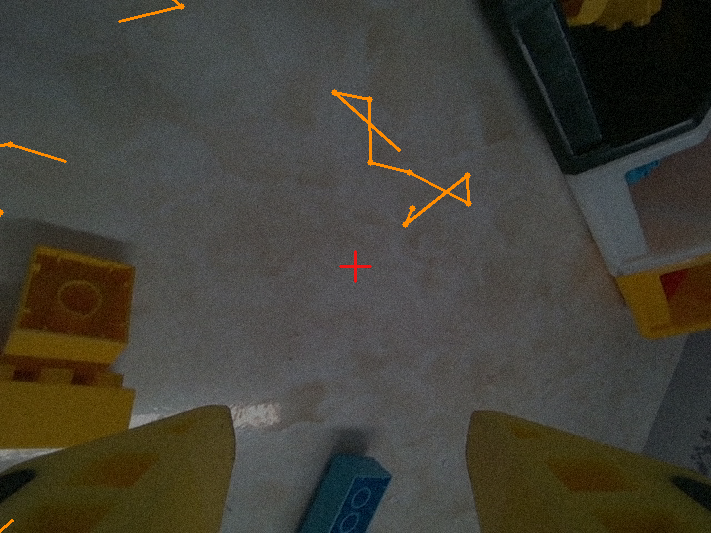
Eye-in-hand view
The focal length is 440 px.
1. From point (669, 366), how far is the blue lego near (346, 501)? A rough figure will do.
21 inches
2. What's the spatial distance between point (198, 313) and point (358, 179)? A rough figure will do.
4 inches
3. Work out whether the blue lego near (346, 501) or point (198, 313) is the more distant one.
The blue lego near (346, 501)
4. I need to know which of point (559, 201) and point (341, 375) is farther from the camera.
Point (559, 201)
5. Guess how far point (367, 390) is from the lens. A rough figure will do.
10 inches
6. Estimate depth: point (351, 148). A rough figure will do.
8 inches
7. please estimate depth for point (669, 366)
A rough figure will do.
22 inches
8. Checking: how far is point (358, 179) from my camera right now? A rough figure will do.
8 inches
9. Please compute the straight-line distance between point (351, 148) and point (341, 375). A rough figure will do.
5 inches
